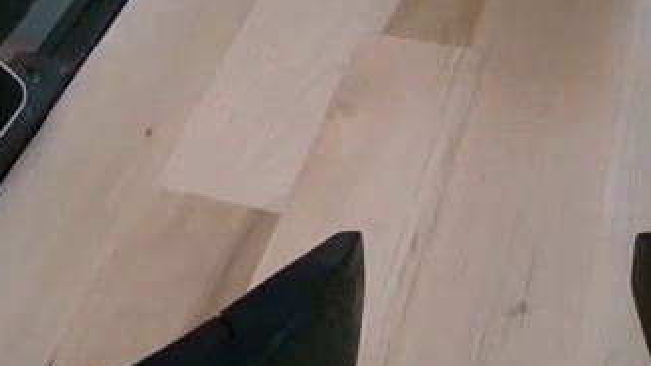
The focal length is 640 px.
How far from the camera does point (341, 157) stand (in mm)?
198

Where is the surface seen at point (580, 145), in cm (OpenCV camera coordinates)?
(7.4, -1.1, 17.8)

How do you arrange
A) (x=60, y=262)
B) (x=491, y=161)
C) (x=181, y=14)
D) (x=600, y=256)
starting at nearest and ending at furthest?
(x=600, y=256) → (x=491, y=161) → (x=60, y=262) → (x=181, y=14)

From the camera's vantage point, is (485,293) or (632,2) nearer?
(485,293)

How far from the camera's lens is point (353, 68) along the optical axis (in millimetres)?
214

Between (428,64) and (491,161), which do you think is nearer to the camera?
(491,161)

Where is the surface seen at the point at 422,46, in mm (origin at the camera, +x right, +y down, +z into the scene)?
(33, -46, 211)

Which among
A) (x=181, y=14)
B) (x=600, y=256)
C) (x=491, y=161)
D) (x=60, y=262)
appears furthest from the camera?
(x=181, y=14)

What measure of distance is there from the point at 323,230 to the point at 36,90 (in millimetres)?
114

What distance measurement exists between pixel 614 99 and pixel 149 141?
148 millimetres

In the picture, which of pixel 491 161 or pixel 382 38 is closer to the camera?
pixel 491 161

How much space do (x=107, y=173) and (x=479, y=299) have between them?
125 mm

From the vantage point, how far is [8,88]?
0.22 metres

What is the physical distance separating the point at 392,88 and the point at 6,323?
0.13 m

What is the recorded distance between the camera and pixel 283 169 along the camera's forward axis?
0.20m

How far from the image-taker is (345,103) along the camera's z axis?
208 millimetres

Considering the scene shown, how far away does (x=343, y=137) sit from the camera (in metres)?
0.20

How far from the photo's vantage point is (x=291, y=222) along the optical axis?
19.2cm

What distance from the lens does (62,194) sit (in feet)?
0.72

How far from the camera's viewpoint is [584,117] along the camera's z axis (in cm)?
18.2

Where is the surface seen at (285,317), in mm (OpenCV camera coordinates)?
(-4, 15, 76)
